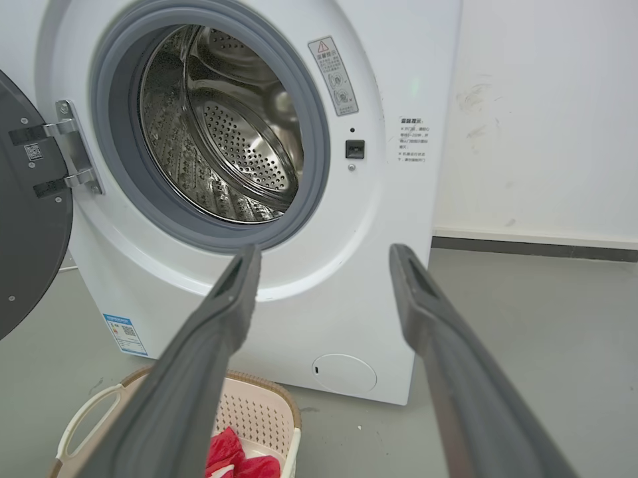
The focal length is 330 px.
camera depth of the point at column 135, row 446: 56 mm.
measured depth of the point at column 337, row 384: 607 mm.
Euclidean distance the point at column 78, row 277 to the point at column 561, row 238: 1510 mm.
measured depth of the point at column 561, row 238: 957 mm.
